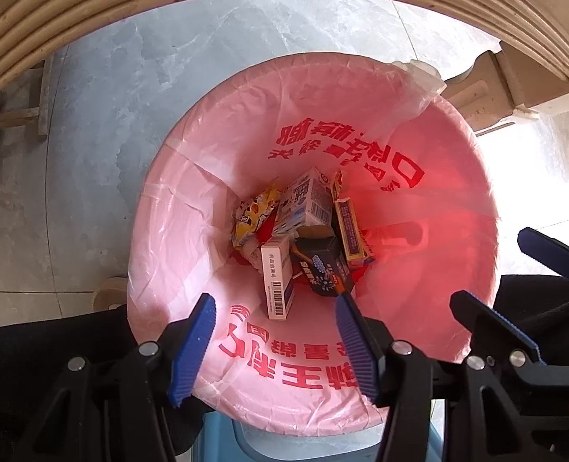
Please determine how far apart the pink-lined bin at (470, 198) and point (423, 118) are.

About 7.3 cm.

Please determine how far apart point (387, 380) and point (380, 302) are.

About 22.3 cm.

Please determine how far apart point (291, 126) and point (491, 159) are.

About 55.4 cm.

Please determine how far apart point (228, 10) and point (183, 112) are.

About 25.6 cm.

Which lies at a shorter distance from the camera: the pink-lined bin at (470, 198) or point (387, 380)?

Point (387, 380).

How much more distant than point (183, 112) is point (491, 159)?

About 7.4 cm.

